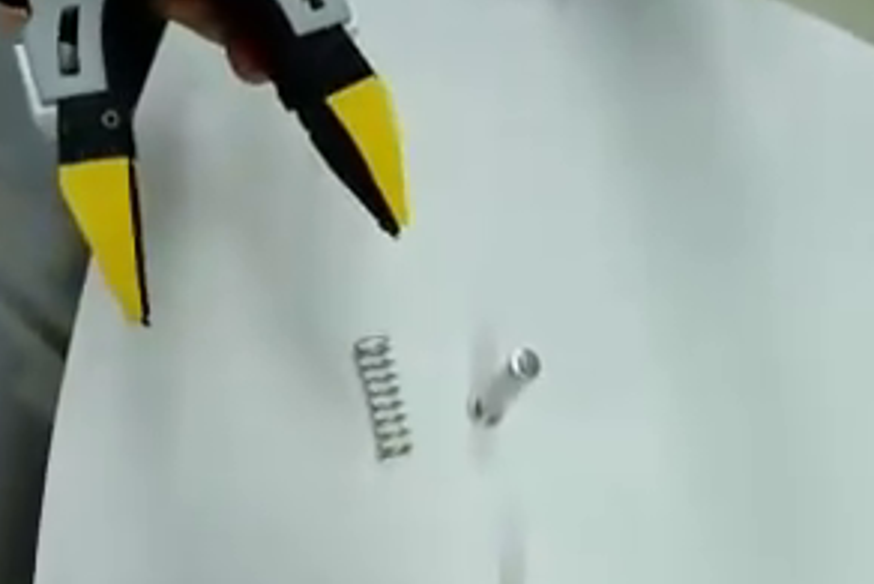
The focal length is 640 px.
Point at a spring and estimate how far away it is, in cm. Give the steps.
Pixel: (375, 363)
Endpoints: (369, 336), (397, 455)
Apparent span = sqrt((397 - 369)^2 + (455 - 336)^2) = 122 px
True span ≈ 5.5 cm
Depth = focal length * true span / apparent span = 640 * 5.5 / 122 = 28.9 cm
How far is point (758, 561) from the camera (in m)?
0.26
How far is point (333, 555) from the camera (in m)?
0.25
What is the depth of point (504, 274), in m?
0.30
